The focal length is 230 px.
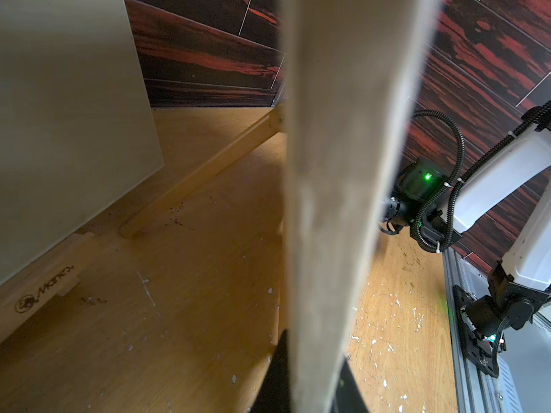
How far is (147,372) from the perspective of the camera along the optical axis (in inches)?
8.29

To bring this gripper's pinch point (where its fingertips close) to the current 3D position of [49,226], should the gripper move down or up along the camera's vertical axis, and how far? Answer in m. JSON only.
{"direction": "up", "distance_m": 0.037}

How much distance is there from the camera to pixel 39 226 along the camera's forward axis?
0.191 m

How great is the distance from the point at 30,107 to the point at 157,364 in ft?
0.670

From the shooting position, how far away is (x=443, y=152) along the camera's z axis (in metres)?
0.614

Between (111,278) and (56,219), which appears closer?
(56,219)

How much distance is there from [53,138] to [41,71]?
41mm

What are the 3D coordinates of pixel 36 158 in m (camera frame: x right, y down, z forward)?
(-0.163, -0.031, 0.182)

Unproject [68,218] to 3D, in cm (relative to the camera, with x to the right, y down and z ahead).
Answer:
(-16.5, 0.9, 20.8)

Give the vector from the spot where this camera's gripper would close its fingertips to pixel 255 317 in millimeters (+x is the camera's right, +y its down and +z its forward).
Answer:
(-34, 73, 186)

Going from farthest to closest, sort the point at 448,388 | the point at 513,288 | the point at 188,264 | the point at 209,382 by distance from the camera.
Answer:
1. the point at 513,288
2. the point at 448,388
3. the point at 188,264
4. the point at 209,382

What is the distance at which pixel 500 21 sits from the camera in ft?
1.550

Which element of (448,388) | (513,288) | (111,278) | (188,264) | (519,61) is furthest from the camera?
(519,61)

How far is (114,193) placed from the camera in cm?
24.8

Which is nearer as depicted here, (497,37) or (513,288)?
(513,288)

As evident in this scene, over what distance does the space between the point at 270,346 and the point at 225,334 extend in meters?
0.054

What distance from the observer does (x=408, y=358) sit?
33.1 centimetres

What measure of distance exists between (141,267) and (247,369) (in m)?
0.150

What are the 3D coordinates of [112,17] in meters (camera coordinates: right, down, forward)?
(-0.137, -0.150, 0.217)

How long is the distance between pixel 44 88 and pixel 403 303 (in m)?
0.523

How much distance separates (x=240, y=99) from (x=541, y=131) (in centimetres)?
62.7

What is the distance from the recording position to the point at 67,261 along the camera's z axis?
19.4 centimetres

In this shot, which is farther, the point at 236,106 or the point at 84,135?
the point at 236,106

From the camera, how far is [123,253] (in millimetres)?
272

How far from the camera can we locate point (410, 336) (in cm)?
36.3

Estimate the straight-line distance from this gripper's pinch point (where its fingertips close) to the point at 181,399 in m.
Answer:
0.177

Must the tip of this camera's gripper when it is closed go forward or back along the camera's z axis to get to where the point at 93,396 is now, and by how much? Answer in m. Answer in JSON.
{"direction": "forward", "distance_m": 0.097}
